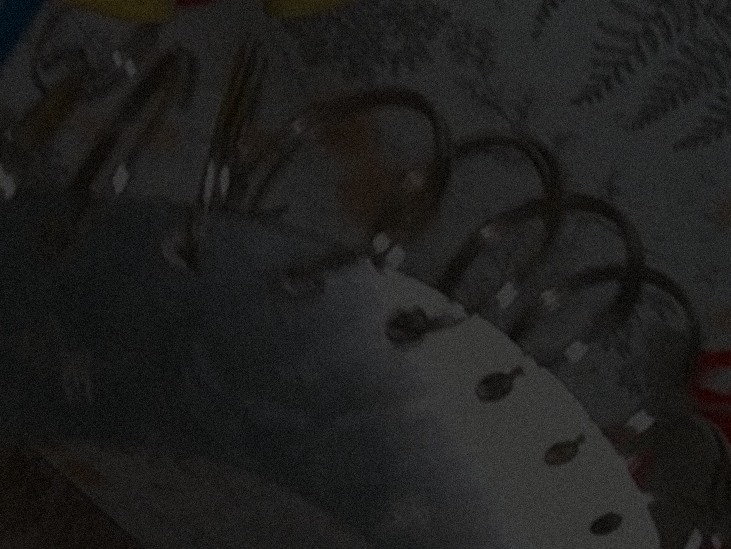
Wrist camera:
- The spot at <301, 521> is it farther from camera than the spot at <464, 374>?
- Yes.
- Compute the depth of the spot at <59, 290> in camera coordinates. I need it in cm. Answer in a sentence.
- It's 9.3 centimetres away.
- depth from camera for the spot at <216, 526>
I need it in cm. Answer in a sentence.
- I'd say 73.7 centimetres.
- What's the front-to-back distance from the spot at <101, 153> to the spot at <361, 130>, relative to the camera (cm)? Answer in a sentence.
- Depth difference is 31.1 centimetres.
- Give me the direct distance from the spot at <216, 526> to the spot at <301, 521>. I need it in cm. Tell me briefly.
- Looks like 8.4 centimetres.
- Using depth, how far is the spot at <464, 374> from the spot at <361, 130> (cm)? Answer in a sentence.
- I'd say 30.7 centimetres.
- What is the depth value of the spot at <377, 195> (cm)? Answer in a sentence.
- Its depth is about 42.7 centimetres.
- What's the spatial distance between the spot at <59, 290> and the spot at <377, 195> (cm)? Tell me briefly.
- Best guess: 33.8 centimetres.
